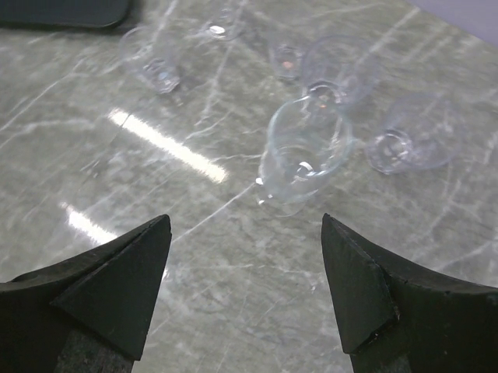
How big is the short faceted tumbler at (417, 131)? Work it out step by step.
Physical size ≈ 12.3 cm
Endpoints: (374, 137), (462, 125)
Size in the image = √((462 - 374)² + (137 - 125)²) = 89 px
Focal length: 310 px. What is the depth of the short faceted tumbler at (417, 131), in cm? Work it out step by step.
Depth = focal length · physical size / size in the image = 310 · 12.3 / 89 = 42.8 cm
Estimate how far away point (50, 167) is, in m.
0.422
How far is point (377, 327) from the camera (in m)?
0.079
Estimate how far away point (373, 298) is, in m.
0.081
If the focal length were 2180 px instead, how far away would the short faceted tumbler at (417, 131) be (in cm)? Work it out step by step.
Depth = focal length · physical size / size in the image = 2180 · 12.3 / 89 = 301.3 cm
